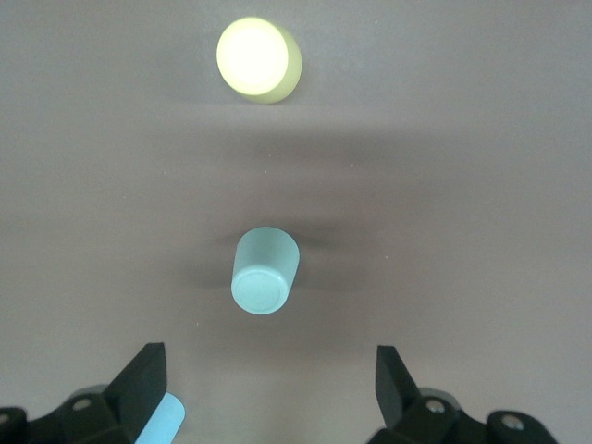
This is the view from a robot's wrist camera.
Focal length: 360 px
Q: Checking alignment with the pale green plastic cup at (265, 271): does the arm go left or right?
A: left
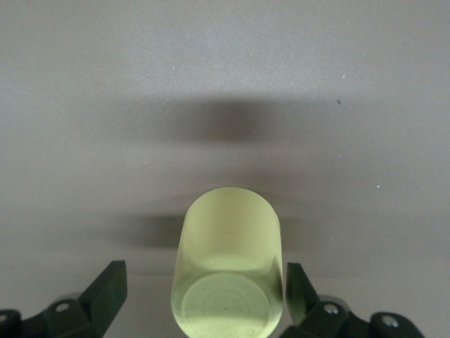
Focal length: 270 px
Q: Checking alignment with the yellow cup at (229, 271): does the arm go left or right?
A: right
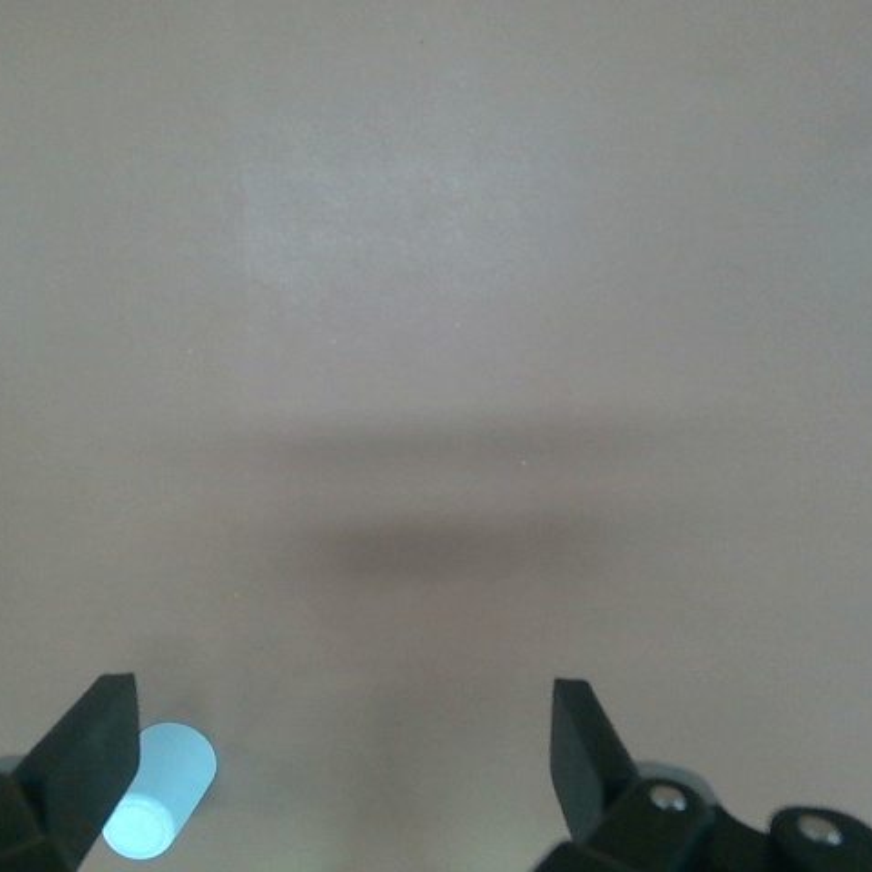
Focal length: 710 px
Q: Checking alignment with the blue cup at (160, 814): does the arm go left or right?
A: left
